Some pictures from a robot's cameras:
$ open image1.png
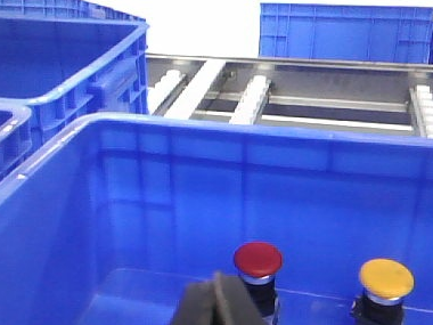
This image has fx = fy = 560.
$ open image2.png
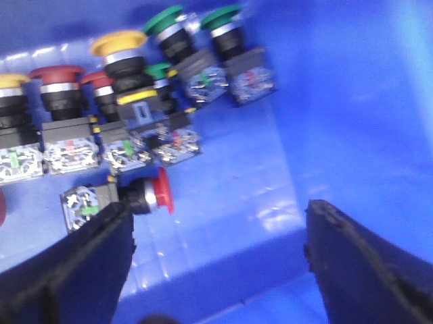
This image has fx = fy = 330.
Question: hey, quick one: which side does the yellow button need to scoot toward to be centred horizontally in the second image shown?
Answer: Right

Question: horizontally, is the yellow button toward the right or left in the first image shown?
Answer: Right

